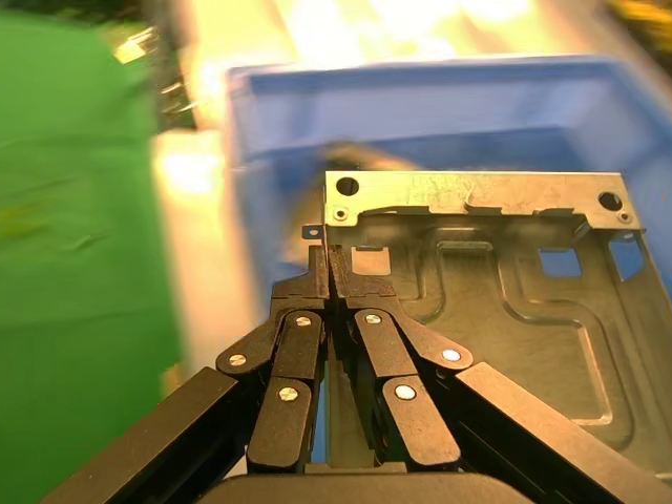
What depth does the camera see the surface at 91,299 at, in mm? 493 millimeters
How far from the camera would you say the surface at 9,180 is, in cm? 52.8 centimeters
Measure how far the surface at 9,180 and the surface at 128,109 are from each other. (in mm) 197 millimeters
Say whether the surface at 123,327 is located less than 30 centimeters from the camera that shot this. no
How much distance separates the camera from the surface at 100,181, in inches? 22.7 inches
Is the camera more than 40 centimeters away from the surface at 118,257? yes
